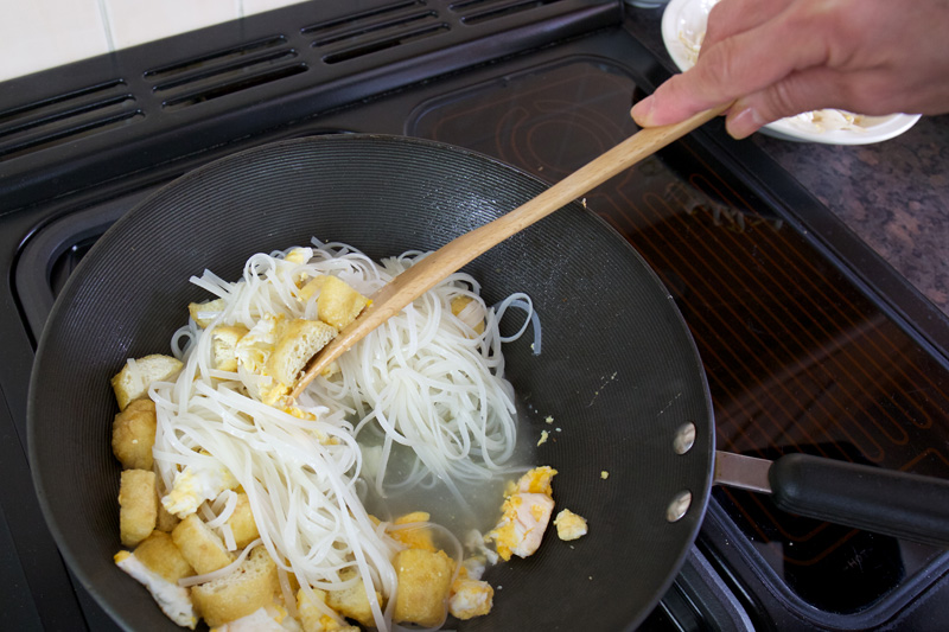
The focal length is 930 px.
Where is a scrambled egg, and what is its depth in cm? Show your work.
Pixel: (524, 515)
Edges: (505, 560), (546, 466)
Apparent size = √((546 − 505)² + (560 − 466)²) = 103 px
Real size ≈ 4.3 cm
Distance from the camera = focal length × real size / apparent size = 930 × 4.3 / 103 = 38.8 cm
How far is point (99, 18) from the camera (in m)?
0.479
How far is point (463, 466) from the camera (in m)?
0.426
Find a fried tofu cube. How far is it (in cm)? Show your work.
Pixel: (239, 589)
Edges: (201, 613), (275, 566)
Apparent size = √((275 − 201)² + (613 − 566)²) = 88 px
Real size ≈ 3.3 cm
Distance from the camera = focal length × real size / apparent size = 930 × 3.3 / 88 = 34.9 cm
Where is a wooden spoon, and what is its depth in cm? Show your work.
Pixel: (497, 234)
Edges: (291, 394), (728, 106)
Apparent size = √((728 − 291)² + (394 − 106)²) = 523 px
Real size ≈ 22.2 cm
Distance from the camera = focal length × real size / apparent size = 930 × 22.2 / 523 = 39.5 cm
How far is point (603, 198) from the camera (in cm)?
50.6
